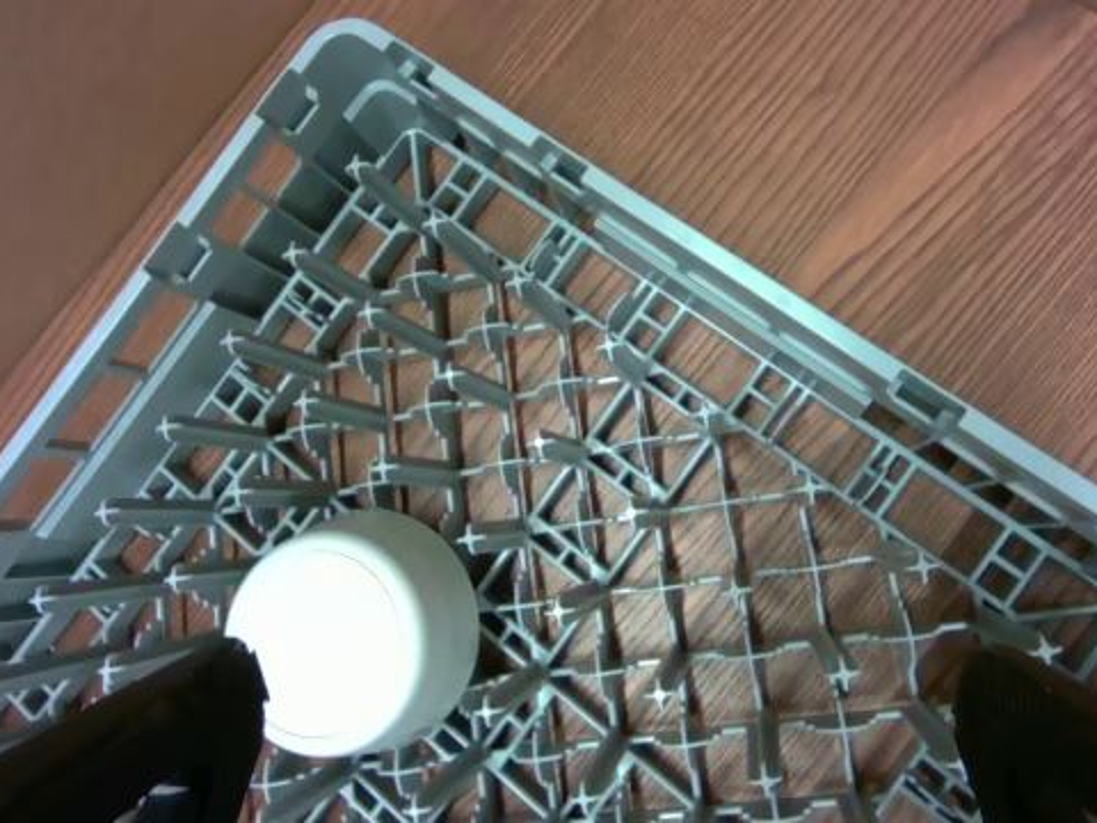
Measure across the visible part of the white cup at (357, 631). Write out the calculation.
True span ≈ 10.2 cm
Edge pixels: (318, 527), (400, 743)
Span in pixels = √((400 - 318)² + (743 - 527)²) = 231 px
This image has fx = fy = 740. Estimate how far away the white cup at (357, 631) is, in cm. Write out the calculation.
Depth = focal length × true span / span in pixels = 740 × 10.2 / 231 = 32.7 cm
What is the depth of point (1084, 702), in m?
0.073
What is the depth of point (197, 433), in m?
0.389
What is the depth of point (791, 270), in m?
0.410
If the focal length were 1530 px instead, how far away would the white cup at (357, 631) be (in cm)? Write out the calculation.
Depth = focal length × true span / span in pixels = 1530 × 10.2 / 231 = 67.6 cm
